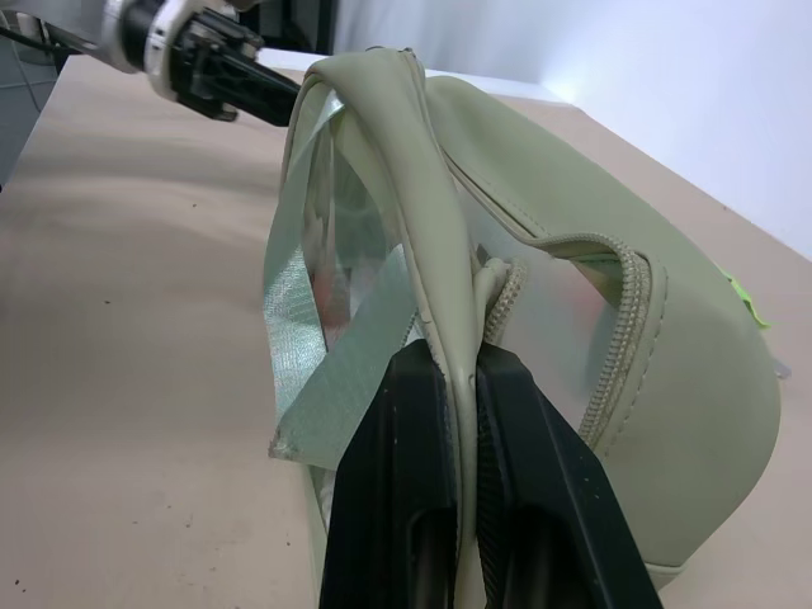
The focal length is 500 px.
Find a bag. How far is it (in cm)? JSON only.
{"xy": [429, 203], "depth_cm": 10.4}
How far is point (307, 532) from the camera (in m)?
0.210
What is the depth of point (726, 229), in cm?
57.2
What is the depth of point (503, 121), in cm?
16.1
